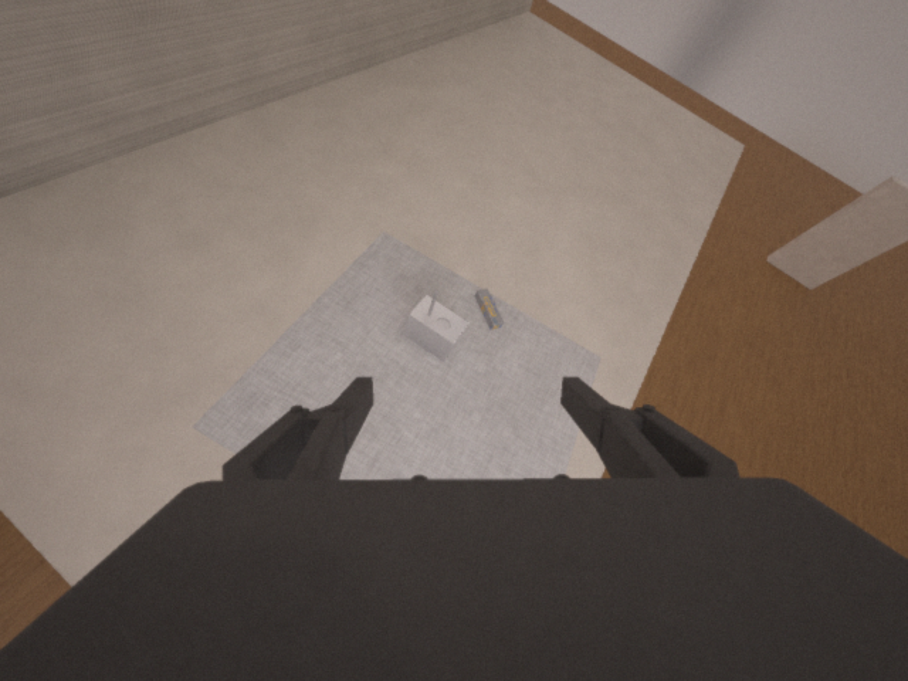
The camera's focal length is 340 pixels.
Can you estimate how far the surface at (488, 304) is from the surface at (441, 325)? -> 0.10m
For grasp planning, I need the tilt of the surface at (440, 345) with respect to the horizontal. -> 89 deg
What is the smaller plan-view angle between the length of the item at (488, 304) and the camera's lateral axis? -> 69 deg
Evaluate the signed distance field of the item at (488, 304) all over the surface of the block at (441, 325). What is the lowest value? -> 0.05m
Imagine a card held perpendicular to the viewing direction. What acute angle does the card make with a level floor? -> 30 deg
